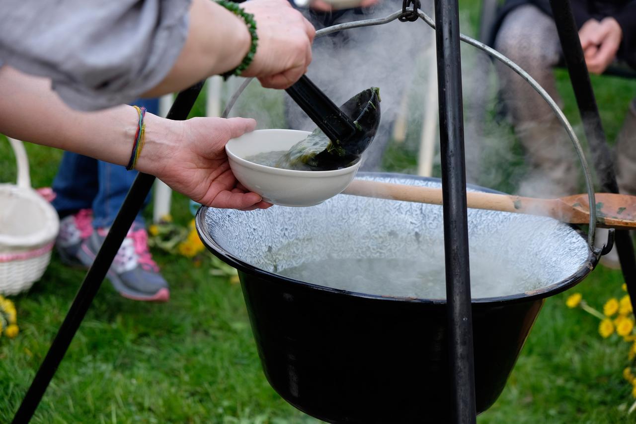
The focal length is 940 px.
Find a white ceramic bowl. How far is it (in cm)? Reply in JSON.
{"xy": [283, 179], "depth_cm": 100.0}
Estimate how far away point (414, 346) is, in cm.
97.2
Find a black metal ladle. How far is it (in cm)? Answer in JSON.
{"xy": [336, 125], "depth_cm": 98.2}
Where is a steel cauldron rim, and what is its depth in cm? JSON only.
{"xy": [347, 293], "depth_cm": 92.0}
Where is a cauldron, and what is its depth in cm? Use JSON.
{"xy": [384, 328], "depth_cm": 96.3}
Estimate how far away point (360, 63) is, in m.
1.58
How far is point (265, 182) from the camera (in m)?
1.01
